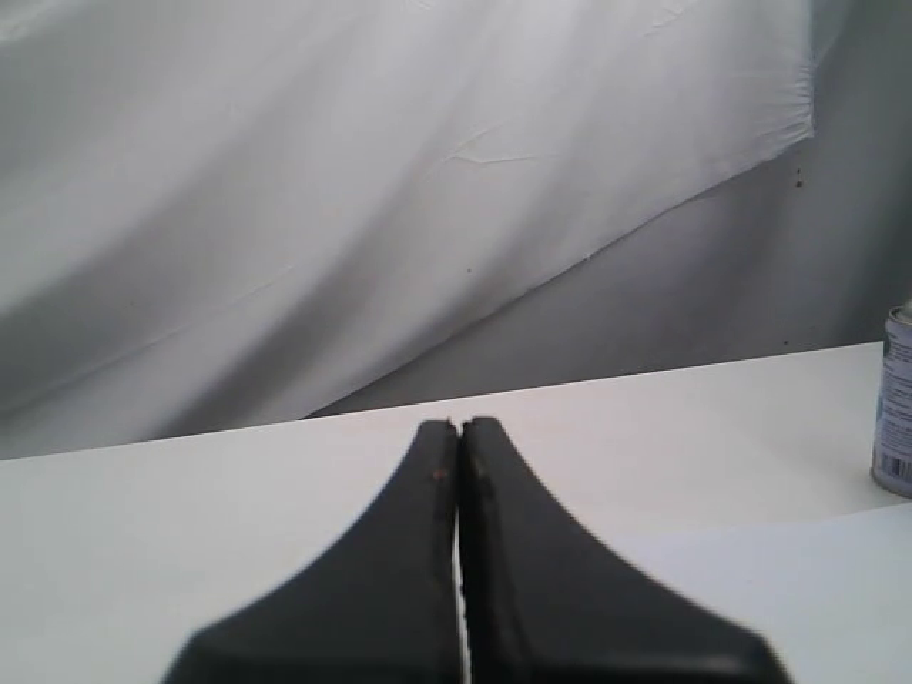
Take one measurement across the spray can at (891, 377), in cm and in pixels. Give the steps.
Real span ≈ 13.5 cm
Edge pixels: (891, 311), (891, 492)
Apparent span = 492 - 311 = 181 px
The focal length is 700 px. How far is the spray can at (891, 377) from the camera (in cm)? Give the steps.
Depth = focal length · real span / apparent span = 700 · 13.5 / 181 = 52.2 cm
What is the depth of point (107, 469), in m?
0.669
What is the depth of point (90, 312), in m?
0.832
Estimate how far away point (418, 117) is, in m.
0.839
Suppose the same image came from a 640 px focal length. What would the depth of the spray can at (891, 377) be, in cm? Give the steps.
Depth = focal length · real span / apparent span = 640 · 13.5 / 181 = 47.7 cm
